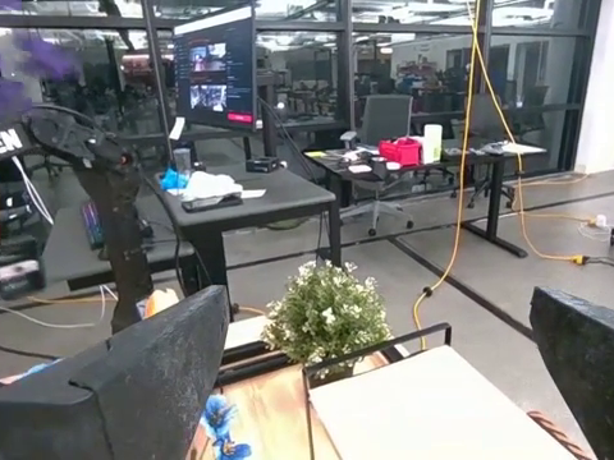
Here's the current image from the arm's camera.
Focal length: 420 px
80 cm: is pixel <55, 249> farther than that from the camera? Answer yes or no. Yes
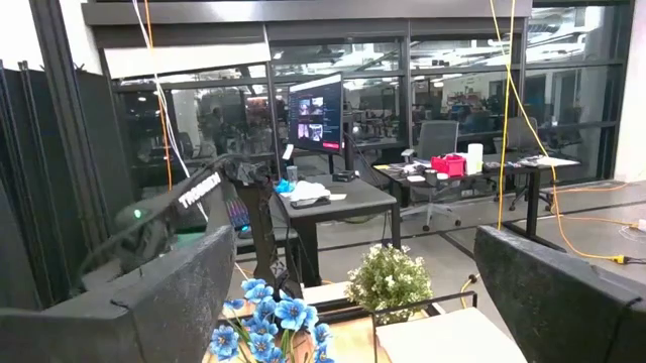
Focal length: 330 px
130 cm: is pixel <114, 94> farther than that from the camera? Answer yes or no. Yes
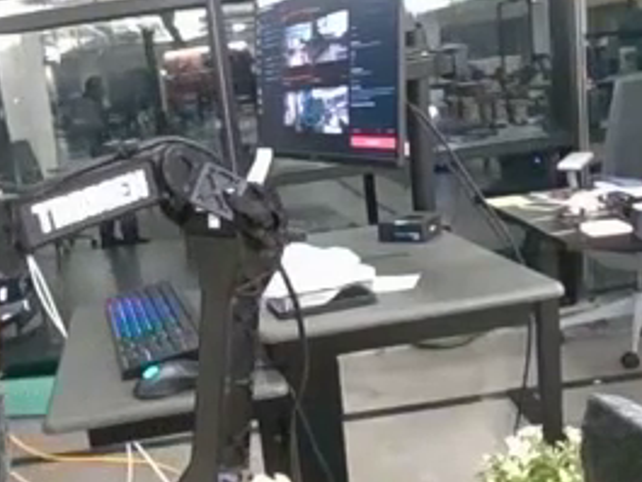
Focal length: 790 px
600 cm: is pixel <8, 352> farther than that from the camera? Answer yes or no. No
